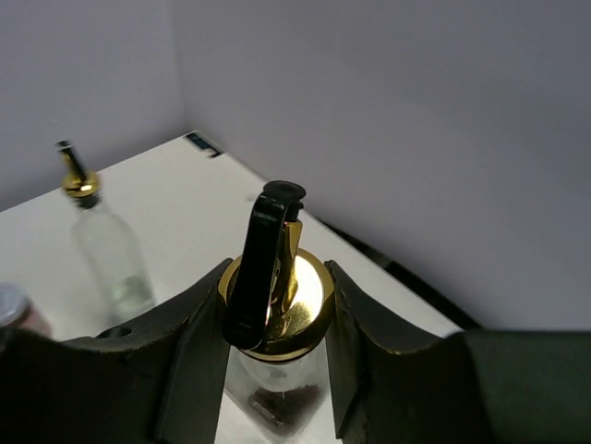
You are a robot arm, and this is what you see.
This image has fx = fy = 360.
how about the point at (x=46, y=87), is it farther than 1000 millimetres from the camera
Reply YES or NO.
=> NO.
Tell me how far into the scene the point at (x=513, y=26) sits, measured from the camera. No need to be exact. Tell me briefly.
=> It's 368 millimetres away.
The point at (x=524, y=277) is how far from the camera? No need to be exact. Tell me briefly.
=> Roughly 501 millimetres from the viewpoint.
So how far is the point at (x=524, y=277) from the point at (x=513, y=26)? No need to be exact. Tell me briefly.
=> Close to 322 millimetres.
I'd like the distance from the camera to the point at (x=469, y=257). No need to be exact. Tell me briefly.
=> About 553 millimetres.
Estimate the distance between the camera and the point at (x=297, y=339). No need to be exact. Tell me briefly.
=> 108 millimetres.
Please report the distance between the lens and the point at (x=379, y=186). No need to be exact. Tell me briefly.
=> 605 millimetres, roughly.
